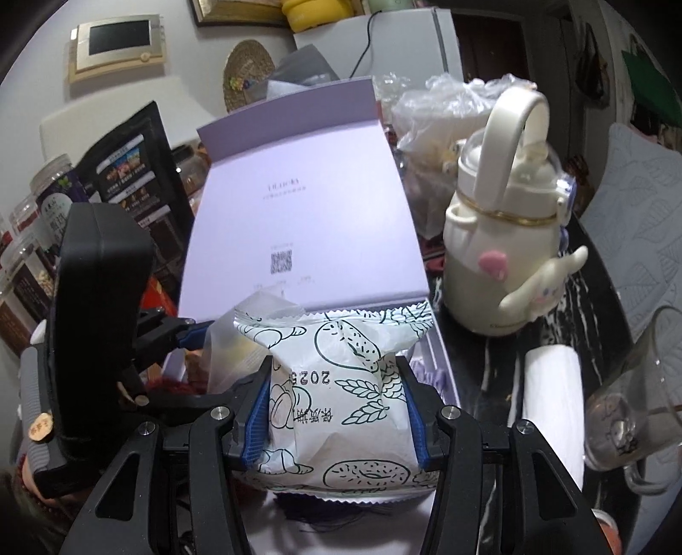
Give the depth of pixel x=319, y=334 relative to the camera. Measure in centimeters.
About 9.7 centimeters.

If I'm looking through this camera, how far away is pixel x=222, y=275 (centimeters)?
About 22.2 centimeters.

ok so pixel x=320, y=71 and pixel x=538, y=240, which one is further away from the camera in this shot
Pixel x=320, y=71.

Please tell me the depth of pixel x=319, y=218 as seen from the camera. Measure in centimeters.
About 22.0 centimeters.

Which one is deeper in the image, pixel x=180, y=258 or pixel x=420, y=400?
Pixel x=180, y=258.

